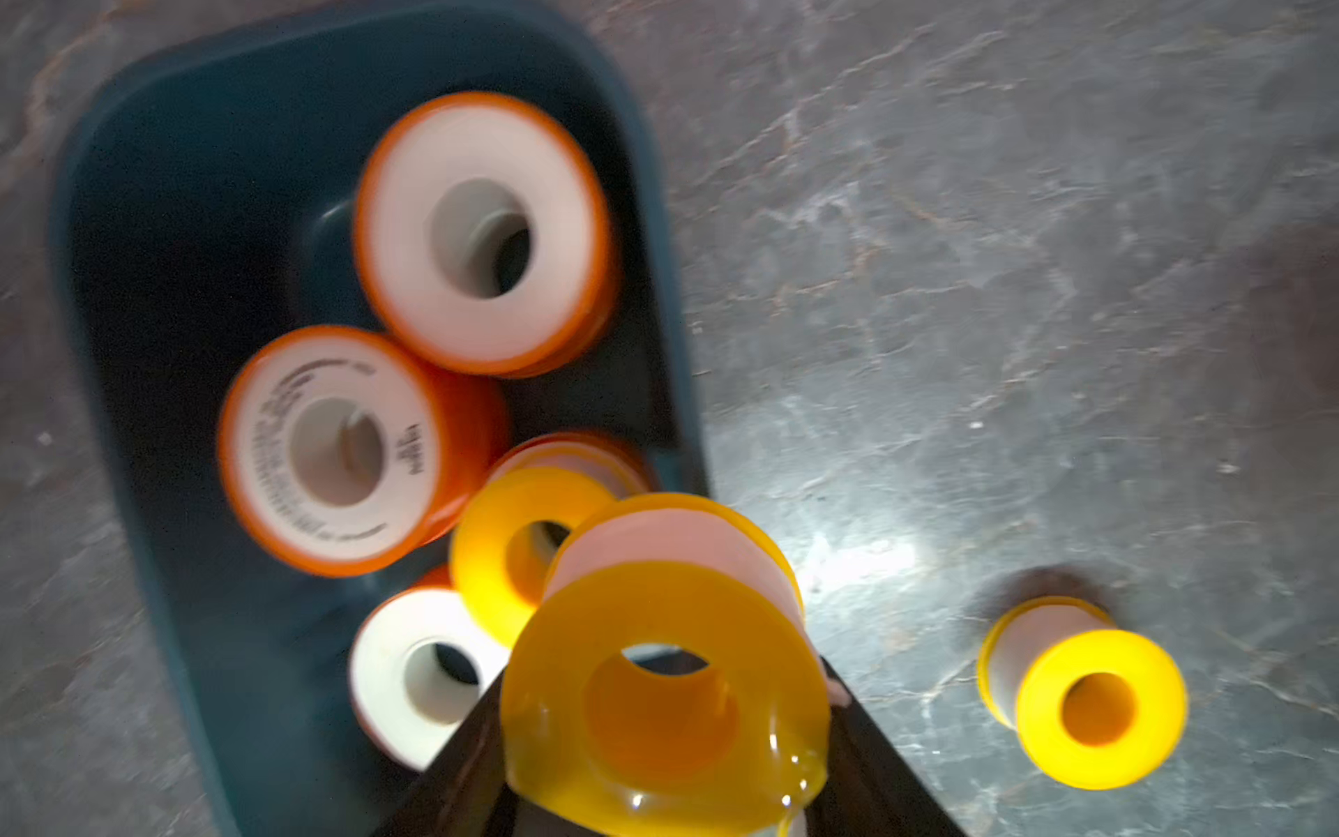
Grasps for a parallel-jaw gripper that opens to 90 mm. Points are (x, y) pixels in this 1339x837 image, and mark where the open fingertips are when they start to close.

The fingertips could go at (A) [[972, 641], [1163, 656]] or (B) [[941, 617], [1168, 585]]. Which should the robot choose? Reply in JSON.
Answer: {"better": "A", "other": "slips"}

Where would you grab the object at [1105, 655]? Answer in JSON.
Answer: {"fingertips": [[989, 749], [1140, 600]]}

